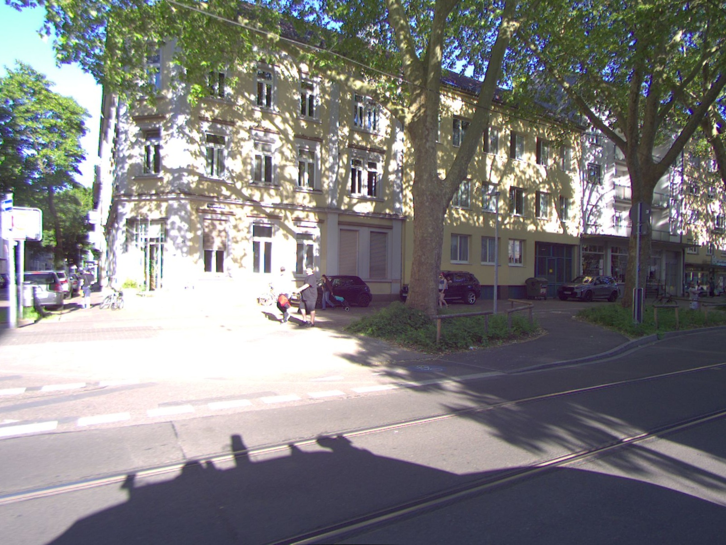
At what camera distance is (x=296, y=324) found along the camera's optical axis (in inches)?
505

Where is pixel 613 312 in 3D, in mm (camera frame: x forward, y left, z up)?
(15446, -8524, -1309)

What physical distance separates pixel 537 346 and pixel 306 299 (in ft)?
21.6

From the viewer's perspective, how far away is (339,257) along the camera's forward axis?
23.9 meters

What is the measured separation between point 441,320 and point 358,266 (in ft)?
44.1

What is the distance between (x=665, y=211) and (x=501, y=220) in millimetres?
22264

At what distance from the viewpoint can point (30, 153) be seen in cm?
2835

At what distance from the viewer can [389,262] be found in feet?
83.1

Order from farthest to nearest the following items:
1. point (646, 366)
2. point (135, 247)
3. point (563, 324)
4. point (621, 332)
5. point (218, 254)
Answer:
point (218, 254) > point (135, 247) > point (563, 324) > point (621, 332) > point (646, 366)

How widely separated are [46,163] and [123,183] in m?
16.1

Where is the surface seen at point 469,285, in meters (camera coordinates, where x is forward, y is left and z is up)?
(25.12, -5.92, -0.70)

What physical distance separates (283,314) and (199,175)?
9.09 meters

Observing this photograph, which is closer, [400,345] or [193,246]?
[400,345]

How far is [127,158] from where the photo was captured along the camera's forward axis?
784 inches

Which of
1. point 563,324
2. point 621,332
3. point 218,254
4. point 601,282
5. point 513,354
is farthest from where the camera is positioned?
point 601,282

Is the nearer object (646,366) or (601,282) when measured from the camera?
(646,366)

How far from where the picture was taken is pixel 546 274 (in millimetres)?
33425

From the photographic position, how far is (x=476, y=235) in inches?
1135

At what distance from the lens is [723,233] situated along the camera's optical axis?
49094 millimetres

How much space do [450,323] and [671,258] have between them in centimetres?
4190

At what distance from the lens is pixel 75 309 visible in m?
16.0

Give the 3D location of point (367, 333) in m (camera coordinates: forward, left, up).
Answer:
(11.33, -0.10, -1.48)

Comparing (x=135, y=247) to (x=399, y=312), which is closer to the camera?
(x=399, y=312)
